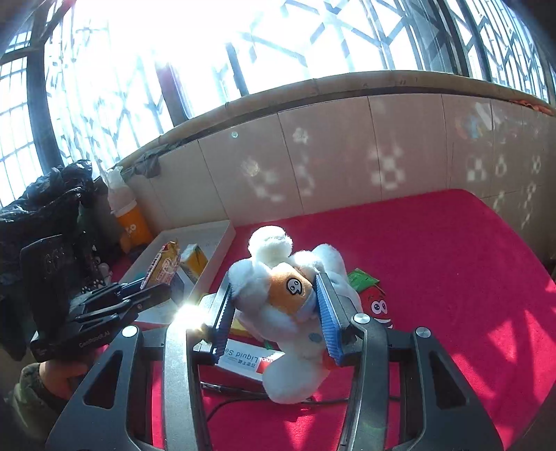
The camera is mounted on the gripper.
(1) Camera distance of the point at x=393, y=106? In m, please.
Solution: Approximately 0.360 m.
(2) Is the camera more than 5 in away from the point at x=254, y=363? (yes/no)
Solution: Yes.
